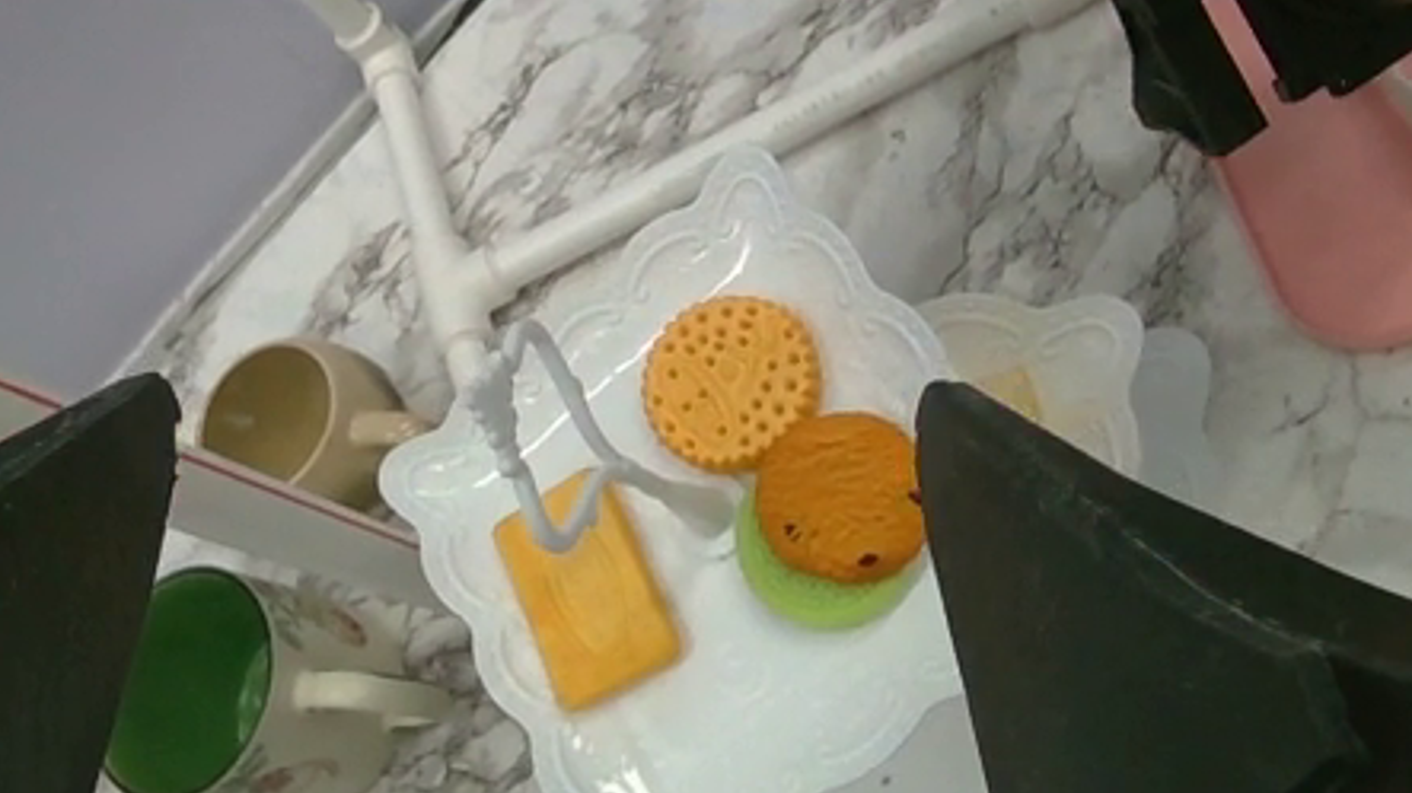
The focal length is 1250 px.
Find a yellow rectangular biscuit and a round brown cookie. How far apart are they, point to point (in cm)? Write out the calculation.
Yellow rectangular biscuit: pixel (594, 600), depth ≈ 32.5 cm
Round brown cookie: pixel (734, 374), depth ≈ 32.7 cm
Offset across the image ≈ 6.9 cm
Depth offset = 32.7 − 32.5 = 0.2 cm
Distance = √(offset across the image² + depth offset²) = √(6.9² + 0.2²) = 6.9 cm
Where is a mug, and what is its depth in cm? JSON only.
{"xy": [224, 711], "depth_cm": 60.6}
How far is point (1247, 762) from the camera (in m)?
0.074
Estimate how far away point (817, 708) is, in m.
0.293
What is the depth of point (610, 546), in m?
0.328
